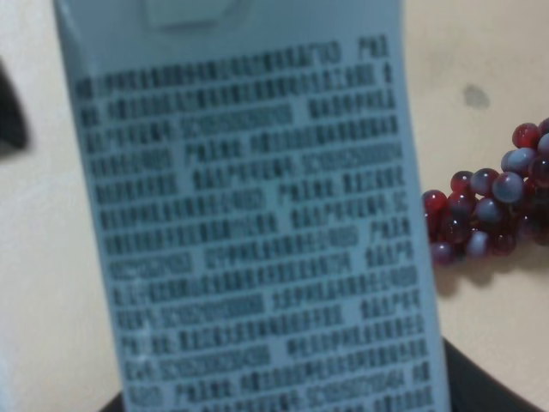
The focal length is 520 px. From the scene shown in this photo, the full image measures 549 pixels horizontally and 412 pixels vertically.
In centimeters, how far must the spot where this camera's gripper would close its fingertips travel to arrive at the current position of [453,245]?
23.1

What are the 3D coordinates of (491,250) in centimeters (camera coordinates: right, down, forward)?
(13.6, 2.5, 32.3)

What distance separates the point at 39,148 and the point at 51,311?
137 mm

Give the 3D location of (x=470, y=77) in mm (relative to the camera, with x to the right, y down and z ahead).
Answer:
(145, -96, 382)

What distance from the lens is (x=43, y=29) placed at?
18.59 inches

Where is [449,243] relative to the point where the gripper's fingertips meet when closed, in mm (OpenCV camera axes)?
(105, -9, 202)

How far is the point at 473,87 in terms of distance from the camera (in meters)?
0.379

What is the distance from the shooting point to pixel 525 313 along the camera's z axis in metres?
0.336

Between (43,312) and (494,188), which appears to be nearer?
(494,188)

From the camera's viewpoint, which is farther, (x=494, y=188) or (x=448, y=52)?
(x=448, y=52)

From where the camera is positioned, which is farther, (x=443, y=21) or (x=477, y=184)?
(x=443, y=21)

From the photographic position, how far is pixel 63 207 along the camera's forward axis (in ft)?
1.319

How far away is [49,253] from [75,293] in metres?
0.040

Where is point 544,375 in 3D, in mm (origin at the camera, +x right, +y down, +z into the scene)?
(51, 31, 97)

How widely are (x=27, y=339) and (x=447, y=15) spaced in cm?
39.1

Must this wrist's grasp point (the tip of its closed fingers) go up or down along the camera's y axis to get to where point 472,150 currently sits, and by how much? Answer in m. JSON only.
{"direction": "up", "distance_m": 0.071}

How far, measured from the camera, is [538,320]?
33.3 centimetres

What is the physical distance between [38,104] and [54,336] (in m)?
0.200

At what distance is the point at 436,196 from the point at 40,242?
287mm

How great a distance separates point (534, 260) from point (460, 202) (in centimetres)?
7.2

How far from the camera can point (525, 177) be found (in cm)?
30.5

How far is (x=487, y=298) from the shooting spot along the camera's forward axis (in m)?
0.339

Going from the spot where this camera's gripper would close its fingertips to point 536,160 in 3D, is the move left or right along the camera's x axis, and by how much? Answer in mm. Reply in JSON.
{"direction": "right", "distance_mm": 143}

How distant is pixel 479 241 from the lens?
12.44 inches

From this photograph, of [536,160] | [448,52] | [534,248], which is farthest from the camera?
[448,52]

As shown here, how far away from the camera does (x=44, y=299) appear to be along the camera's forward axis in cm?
37.5

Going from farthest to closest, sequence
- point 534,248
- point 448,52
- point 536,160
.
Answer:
1. point 448,52
2. point 534,248
3. point 536,160
